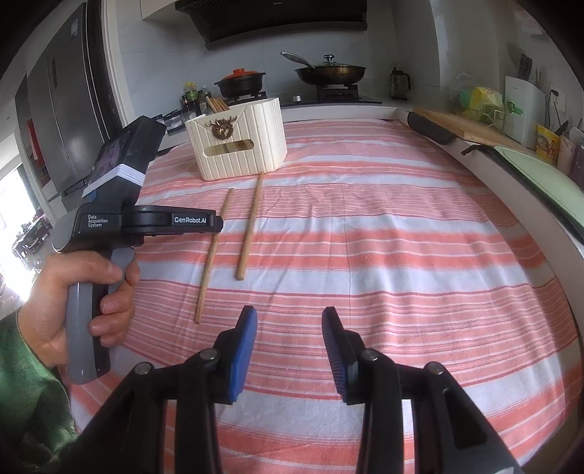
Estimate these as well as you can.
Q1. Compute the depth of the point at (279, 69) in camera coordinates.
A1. 38.2 inches

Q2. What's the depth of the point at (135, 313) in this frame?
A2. 7.2 inches

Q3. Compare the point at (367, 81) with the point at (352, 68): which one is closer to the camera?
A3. the point at (352, 68)

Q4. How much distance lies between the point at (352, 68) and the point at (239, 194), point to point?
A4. 32.5 inches

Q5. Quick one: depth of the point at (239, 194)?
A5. 13.0 inches

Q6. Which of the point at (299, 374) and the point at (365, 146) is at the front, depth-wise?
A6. the point at (299, 374)

